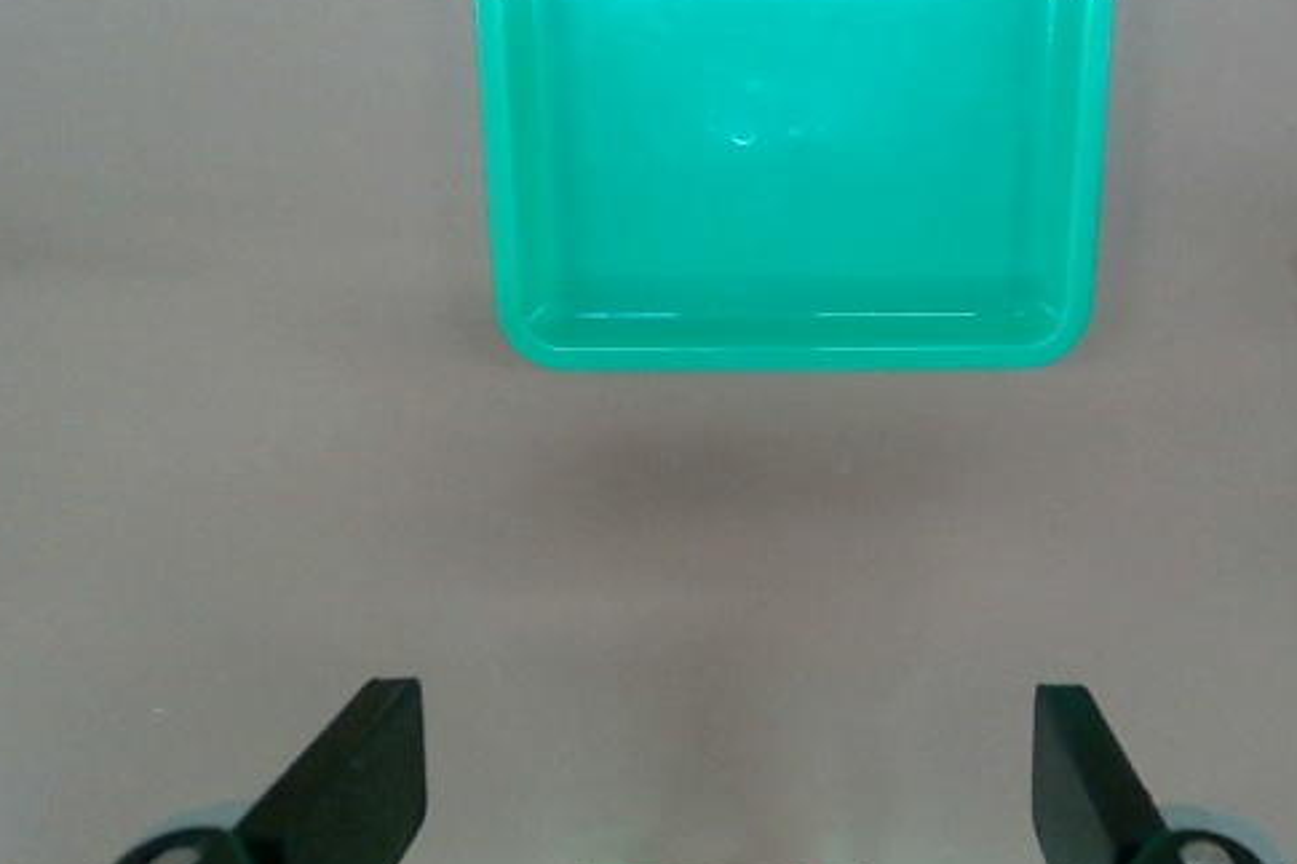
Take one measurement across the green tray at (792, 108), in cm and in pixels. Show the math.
Physical span ≈ 33.1 cm
Opposite edges: (485, 121), (1103, 121)
Apparent span = 1103 − 485 = 618 px
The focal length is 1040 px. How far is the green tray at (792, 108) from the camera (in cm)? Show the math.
Depth = focal length × physical span / apparent span = 1040 × 33.1 / 618 = 55.7 cm
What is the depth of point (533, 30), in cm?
55.8
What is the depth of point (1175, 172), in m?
0.60
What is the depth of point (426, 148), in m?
0.58
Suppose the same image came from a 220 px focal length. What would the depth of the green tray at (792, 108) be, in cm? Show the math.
Depth = focal length × physical span / apparent span = 220 × 33.1 / 618 = 11.8 cm
